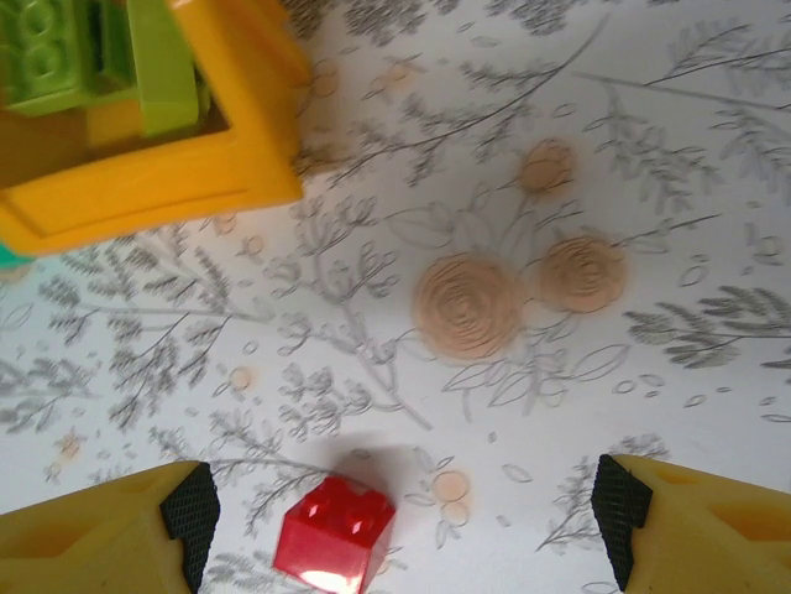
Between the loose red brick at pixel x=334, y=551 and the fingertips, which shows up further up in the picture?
In the picture, the fingertips appear further up.
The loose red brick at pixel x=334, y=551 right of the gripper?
No
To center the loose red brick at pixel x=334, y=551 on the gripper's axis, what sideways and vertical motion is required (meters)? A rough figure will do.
Move 0.02 m to the left and 0.07 m down.
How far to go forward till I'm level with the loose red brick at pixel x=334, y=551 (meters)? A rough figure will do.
0.04 m or so.
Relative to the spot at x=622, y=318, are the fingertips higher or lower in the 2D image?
The fingertips are lower in the 2D image.
